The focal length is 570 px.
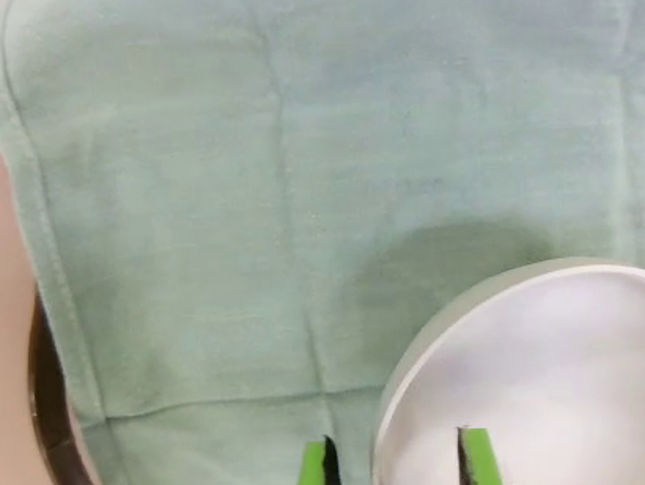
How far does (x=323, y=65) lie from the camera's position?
17.0 cm

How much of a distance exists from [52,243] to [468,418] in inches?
5.61

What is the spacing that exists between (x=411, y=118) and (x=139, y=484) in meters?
0.163

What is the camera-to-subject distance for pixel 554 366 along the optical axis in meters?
0.164

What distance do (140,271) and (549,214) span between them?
5.51 inches

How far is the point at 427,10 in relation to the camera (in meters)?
0.170

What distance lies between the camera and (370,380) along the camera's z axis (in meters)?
0.195

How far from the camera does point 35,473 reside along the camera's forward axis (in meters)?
0.188

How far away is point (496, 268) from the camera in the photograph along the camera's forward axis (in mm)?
189

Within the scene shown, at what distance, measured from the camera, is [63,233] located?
0.560ft

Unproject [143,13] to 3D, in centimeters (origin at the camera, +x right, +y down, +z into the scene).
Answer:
(-5.4, -6.9, 15.7)

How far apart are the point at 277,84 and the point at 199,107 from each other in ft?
0.081

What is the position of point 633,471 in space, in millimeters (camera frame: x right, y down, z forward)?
(101, 75, 157)

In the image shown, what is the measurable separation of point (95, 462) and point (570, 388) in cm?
16.9

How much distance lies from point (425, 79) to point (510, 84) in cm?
3.1

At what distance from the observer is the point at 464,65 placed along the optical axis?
0.586 ft

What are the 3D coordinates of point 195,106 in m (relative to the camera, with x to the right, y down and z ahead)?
(-0.038, -0.041, 0.166)

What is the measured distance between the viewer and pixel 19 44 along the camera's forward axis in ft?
0.506
